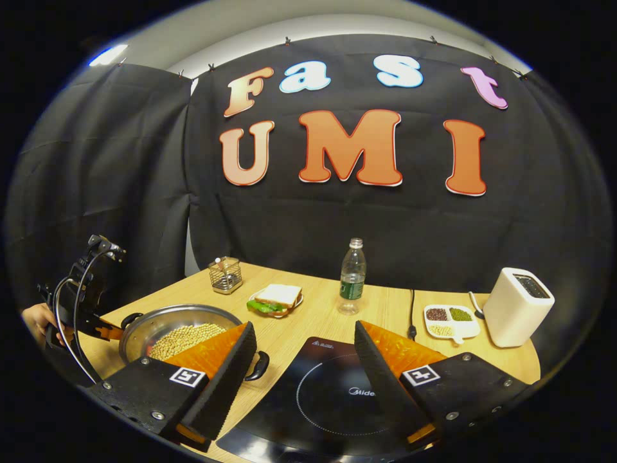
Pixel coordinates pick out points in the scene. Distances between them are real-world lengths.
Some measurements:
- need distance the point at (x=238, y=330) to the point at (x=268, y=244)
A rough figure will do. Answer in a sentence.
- Measured point to point, the point at (x=238, y=330) and the point at (x=268, y=244) are 28 in apart.
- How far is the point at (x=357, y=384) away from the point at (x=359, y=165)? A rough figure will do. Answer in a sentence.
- The distance separating the point at (x=357, y=384) and the point at (x=359, y=165) is roughly 26 in.
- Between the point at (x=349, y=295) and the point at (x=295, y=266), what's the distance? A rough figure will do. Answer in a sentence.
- distance from the point at (x=349, y=295) to the point at (x=295, y=266) is roughly 15 in
